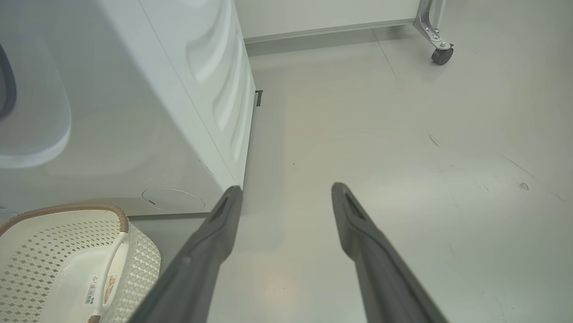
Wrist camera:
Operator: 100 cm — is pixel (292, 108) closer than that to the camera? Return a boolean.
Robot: True
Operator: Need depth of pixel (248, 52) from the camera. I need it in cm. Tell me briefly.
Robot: From the lens, pixel (248, 52) is about 88.3 cm away.
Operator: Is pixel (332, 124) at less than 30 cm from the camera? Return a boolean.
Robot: False
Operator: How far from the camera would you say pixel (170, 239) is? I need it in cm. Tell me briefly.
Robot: The scene depth at pixel (170, 239) is 46.7 cm.
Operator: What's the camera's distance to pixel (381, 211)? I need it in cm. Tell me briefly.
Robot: The z-distance from the camera to pixel (381, 211) is 44.5 cm.
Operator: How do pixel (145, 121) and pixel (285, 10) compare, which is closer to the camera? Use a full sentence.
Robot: For pixel (145, 121) versus pixel (285, 10), closer to the camera is pixel (145, 121).
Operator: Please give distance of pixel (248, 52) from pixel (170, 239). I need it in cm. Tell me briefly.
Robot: The Euclidean distance from pixel (248, 52) to pixel (170, 239) measures 73.3 cm.
